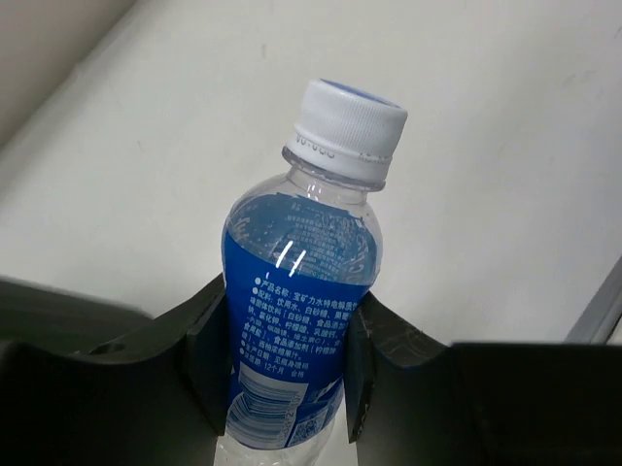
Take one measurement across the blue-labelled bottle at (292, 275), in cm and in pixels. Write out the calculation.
Actual size ~ 4.1 cm
Endpoints: (223, 264), (368, 289)
Size in pixels = sqrt((368 - 223)**2 + (289 - 264)**2) = 147 px
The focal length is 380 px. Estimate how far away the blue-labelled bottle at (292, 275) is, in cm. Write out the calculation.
Depth = focal length * actual size / size in pixels = 380 * 4.1 / 147 = 10.6 cm
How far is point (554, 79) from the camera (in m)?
0.426
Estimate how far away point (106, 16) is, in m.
0.547
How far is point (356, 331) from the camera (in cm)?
8.7
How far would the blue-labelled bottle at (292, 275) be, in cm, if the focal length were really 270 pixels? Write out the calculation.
Depth = focal length * actual size / size in pixels = 270 * 4.1 / 147 = 7.5 cm
